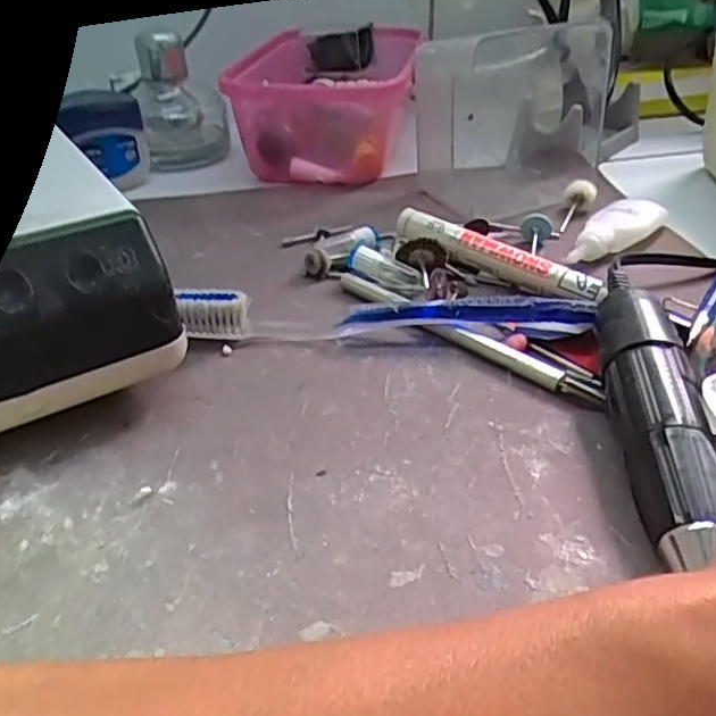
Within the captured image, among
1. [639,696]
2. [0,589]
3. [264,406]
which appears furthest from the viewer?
[264,406]

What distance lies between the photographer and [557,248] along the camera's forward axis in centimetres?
35.7

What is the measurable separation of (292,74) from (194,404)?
13.70 inches

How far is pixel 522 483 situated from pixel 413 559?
0.156ft

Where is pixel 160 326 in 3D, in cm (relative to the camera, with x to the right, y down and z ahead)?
(-6.8, -1.1, 23.5)

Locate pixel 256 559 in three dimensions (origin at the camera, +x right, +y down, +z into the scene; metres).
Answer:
(-0.030, 0.059, 0.197)

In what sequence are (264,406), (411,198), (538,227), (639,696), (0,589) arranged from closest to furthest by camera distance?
(639,696), (0,589), (264,406), (538,227), (411,198)

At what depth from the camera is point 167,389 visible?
26.4 centimetres

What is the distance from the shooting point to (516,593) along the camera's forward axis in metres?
0.187

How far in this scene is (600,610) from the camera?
4.34 inches

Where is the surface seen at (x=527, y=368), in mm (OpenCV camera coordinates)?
(65, 4, 260)

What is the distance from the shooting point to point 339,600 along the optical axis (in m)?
0.186

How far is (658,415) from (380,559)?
3.75 inches

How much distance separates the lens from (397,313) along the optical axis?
280 millimetres

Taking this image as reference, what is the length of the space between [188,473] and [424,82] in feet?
0.829

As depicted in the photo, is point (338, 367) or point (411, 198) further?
point (411, 198)

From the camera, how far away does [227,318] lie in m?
0.281

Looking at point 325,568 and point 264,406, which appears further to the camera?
point 264,406

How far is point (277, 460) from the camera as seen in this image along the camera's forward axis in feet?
0.757

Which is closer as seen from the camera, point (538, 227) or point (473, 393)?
point (473, 393)

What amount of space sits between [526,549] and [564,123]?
0.322m

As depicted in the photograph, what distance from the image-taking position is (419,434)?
23.9cm

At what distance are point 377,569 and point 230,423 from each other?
8.3cm
